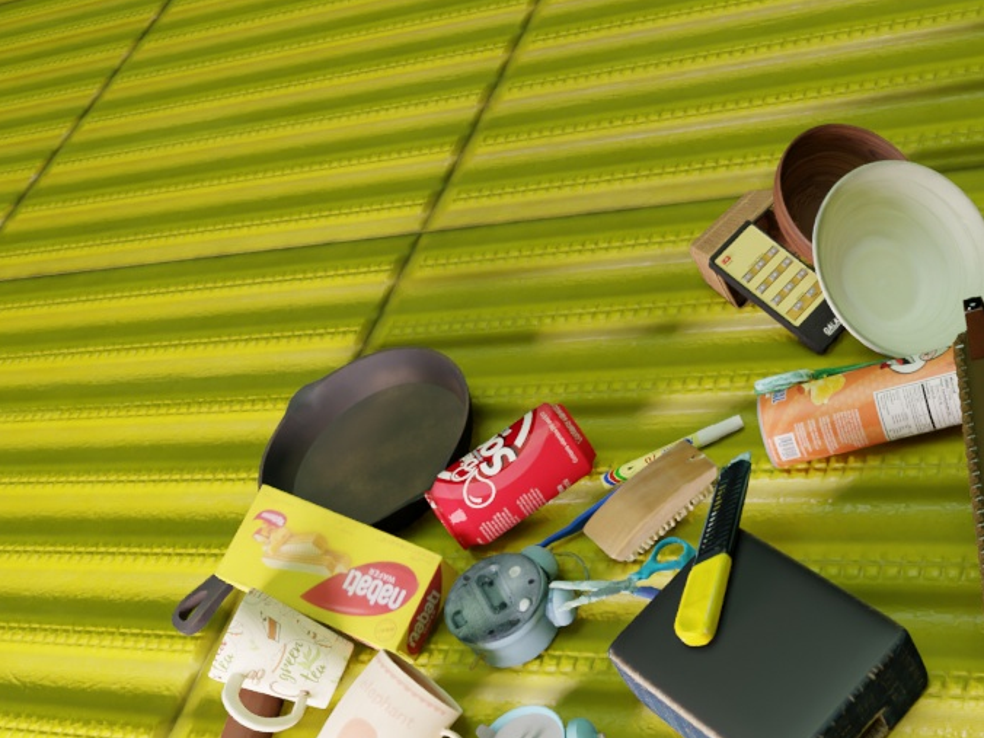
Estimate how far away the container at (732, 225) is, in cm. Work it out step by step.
Edges: (770, 189), (717, 294)
True size across the line of sight ~ 11.0 cm
Apparent size = sqrt((770 - 717)**2 + (294 - 189)**2) = 118 px
Focal length ~ 1340 px
Depth = focal length * true size / apparent size = 1340 * 11.0 / 118 = 124.9 cm
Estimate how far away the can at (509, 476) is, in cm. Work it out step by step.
Edges: (441, 523), (580, 427)
True size across the line of sight ~ 14.8 cm
Apparent size = sqrt((580 - 441)**2 + (523 - 427)**2) = 169 px
Depth = focal length * true size / apparent size = 1340 * 14.8 / 169 = 117.3 cm
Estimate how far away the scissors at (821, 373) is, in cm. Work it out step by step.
Edges: (753, 390), (891, 359)
True size across the line of sight ~ 11.8 cm
Apparent size = sqrt((891 - 753)**2 + (390 - 359)**2) = 141 px
Depth = focal length * true size / apparent size = 1340 * 11.8 / 141 = 112.1 cm
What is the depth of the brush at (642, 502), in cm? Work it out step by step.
Edges: (598, 549), (706, 455)
True size across the line of sight ~ 11.9 cm
Apparent size = sqrt((706 - 598)**2 + (549 - 455)**2) = 143 px
Depth = focal length * true size / apparent size = 1340 * 11.9 / 143 = 111.5 cm
